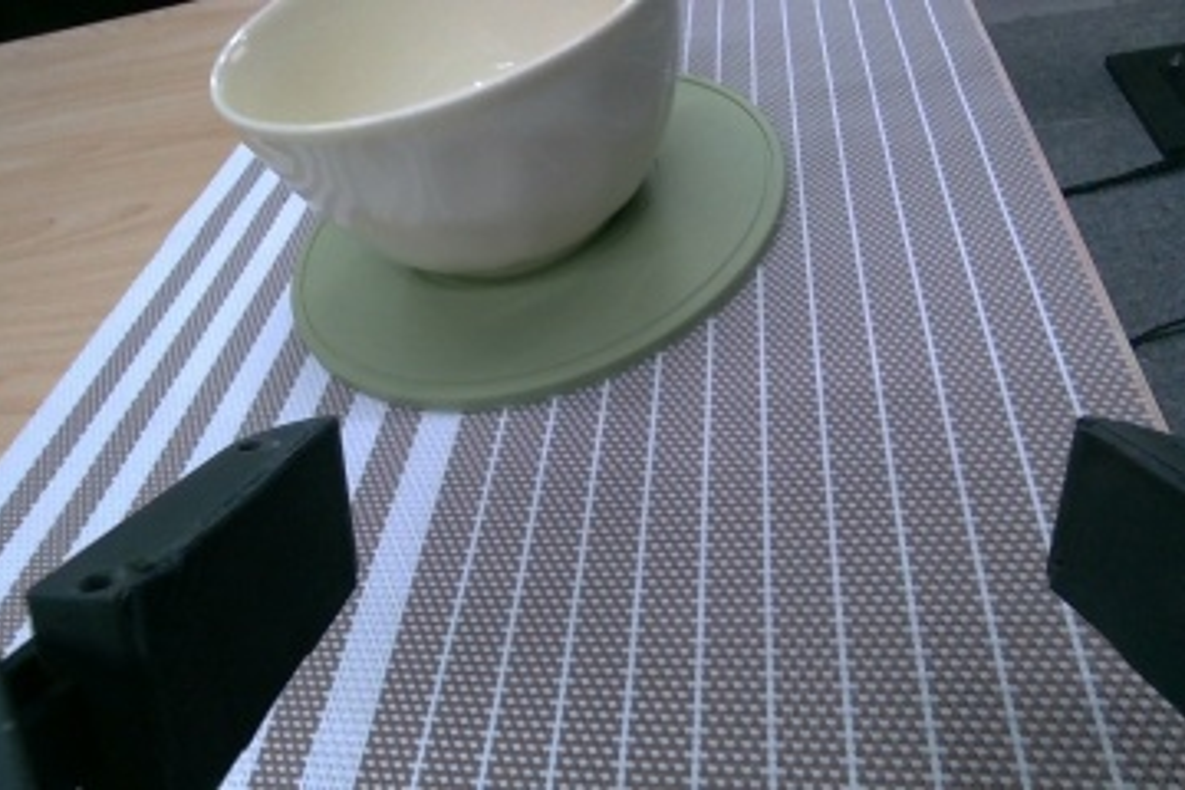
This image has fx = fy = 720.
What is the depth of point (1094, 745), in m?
0.11
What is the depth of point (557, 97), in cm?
14.8
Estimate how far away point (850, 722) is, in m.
0.12
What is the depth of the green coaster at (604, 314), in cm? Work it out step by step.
Real size: about 14.3 cm
Edge pixels: (321, 359), (782, 172)
Size in pixels = sqrt((782 - 321)^2 + (359 - 172)^2) = 497 px
Distance from the camera = focal length * real size / size in pixels = 720 * 14.3 / 497 = 20.7 cm
